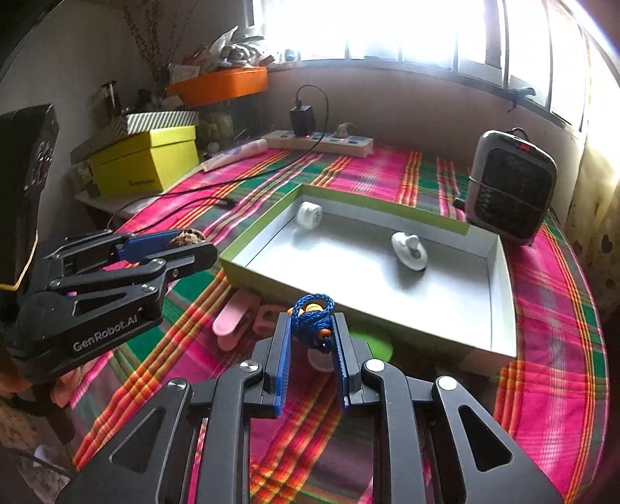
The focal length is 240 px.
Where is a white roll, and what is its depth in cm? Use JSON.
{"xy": [309, 215], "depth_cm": 25.0}
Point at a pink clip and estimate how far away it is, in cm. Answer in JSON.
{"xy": [232, 321], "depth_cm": 16.2}
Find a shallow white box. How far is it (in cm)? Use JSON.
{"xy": [500, 310], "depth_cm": 15.3}
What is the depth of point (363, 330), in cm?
14.3
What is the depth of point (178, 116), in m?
0.39
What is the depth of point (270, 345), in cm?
9.4
